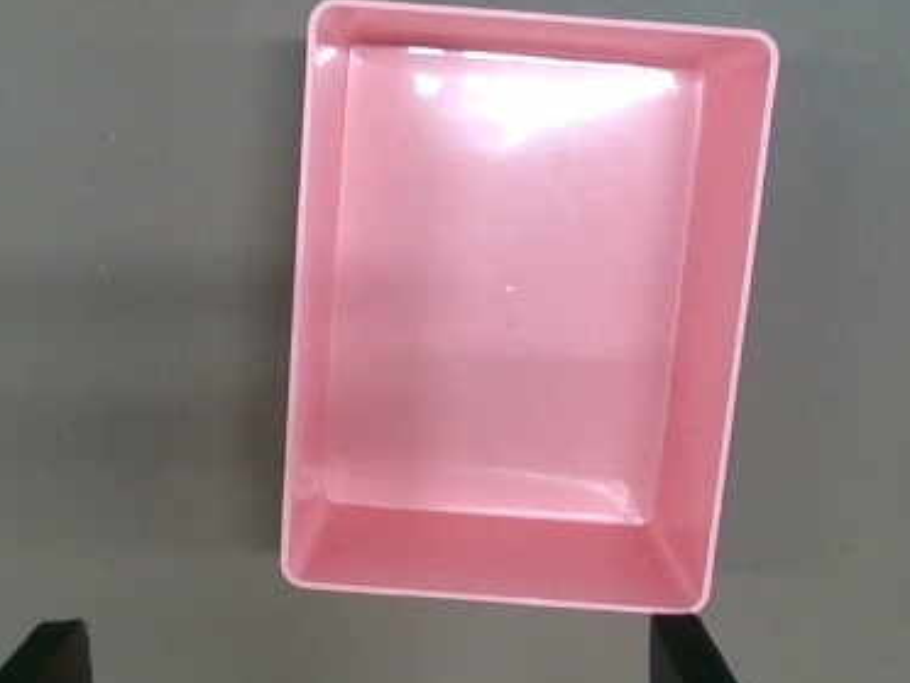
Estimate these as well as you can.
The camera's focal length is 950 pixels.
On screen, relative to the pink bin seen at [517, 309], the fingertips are lower.
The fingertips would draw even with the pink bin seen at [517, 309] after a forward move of 0.442 m.
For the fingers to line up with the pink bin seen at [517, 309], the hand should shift 0.068 m right.
